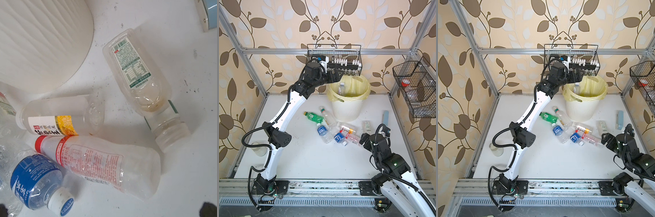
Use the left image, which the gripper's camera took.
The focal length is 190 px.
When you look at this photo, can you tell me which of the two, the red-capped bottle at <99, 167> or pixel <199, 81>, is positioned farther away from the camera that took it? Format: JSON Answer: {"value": "pixel <199, 81>"}
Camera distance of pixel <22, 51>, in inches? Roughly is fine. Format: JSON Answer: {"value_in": 11}
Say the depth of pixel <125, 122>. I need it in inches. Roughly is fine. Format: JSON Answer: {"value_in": 12}
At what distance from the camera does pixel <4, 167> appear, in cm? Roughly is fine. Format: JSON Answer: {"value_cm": 30}
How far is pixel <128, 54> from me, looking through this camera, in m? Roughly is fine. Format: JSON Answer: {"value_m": 0.26}
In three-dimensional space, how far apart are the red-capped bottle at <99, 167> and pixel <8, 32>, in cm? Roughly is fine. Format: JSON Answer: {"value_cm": 19}
